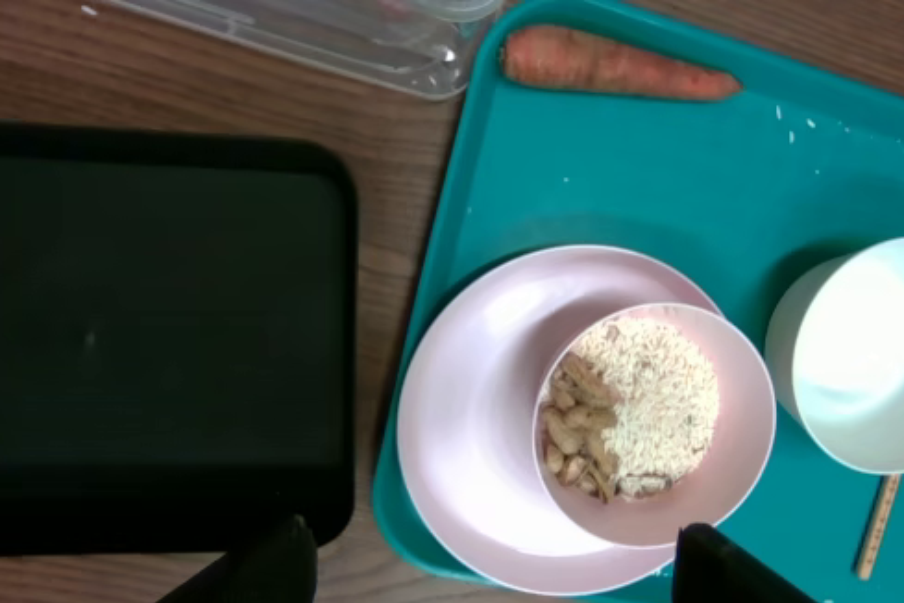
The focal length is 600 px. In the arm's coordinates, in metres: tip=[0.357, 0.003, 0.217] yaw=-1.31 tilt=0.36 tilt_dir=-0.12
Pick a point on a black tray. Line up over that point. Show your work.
Black tray: pixel (132, 258)
Spot straight below the gripper: (437, 352)
Offset right in the picture ≈ -0.146 m
Offset up in the picture ≈ 0.043 m
Picture right, in the arm's axes = (cos(yaw), sin(yaw)) = (cos(-1.31), sin(-1.31)) = (0.258, -0.966)
Picture up, in the arm's axes = (-sin(yaw), cos(yaw)) = (0.966, 0.258)
Move = offset right * picture right + offset up * picture up = -0.146 * (0.258, -0.966) + 0.043 * (0.966, 0.258) = (0.004, 0.152) m
Target = tip + move = (0.357, 0.003) + (0.004, 0.152) = (0.361, 0.155) m
Distance to move = sqrt(0.004^2 + 0.152^2) = 0.152 m
Lined up before moving (within 0.02 m)? 0.152 >= 0.02, so no
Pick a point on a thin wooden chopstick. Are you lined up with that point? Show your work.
Thin wooden chopstick: pixel (875, 533)
Spot straight below the gripper: (437, 352)
Offset right in the picture ≈ 0.263 m
Offset up in the picture ≈ -0.115 m
Picture right, in the arm's axes = (cos(yaw), sin(yaw)) = (cos(-1.31), sin(-1.31)) = (0.258, -0.966)
Picture up, in the arm's axes = (-sin(yaw), cos(yaw)) = (0.966, 0.258)
Move = offset right * picture right + offset up * picture up = 0.263 * (0.258, -0.966) + (-0.115) * (0.966, 0.258) = (-0.043, -0.284) m
Target = tip + move = (0.357, 0.003) + (-0.043, -0.284) = (0.314, -0.281) m
Distance to move = sqrt((-0.043)^2 + (-0.284)^2) = 0.287 m
Lined up (within 0.02 m)? 0.287 >= 0.02, so no
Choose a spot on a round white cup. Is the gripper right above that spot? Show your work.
Round white cup: pixel (888, 333)
Spot straight below the gripper: (437, 352)
Offset right in the picture ≈ 0.253 m
Offset up in the picture ≈ 0.007 m
Picture right, in the arm's axes = (cos(yaw), sin(yaw)) = (cos(-1.31), sin(-1.31)) = (0.258, -0.966)
Picture up, in the arm's axes = (-sin(yaw), cos(yaw)) = (0.966, 0.258)
Move = offset right * picture right + offset up * picture up = 0.253 * (0.258, -0.966) + 0.007 * (0.966, 0.258) = (0.072, -0.243) m
Target = tip + move = (0.357, 0.003) + (0.072, -0.243) = (0.429, -0.240) m
Distance to move = sqrt(0.072^2 + (-0.243)^2) = 0.253 m
Lined up (within 0.02 m)? 0.253 >= 0.02, so no
